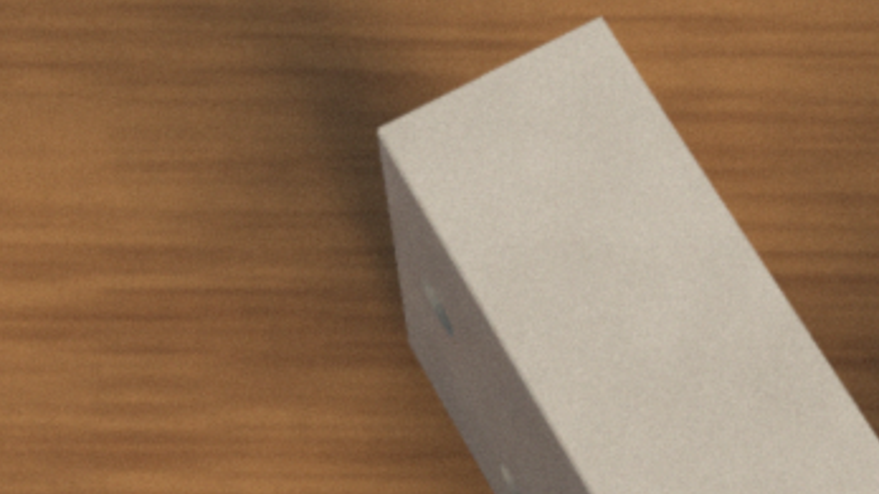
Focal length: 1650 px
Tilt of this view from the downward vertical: 22 degrees
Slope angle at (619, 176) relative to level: 0 degrees
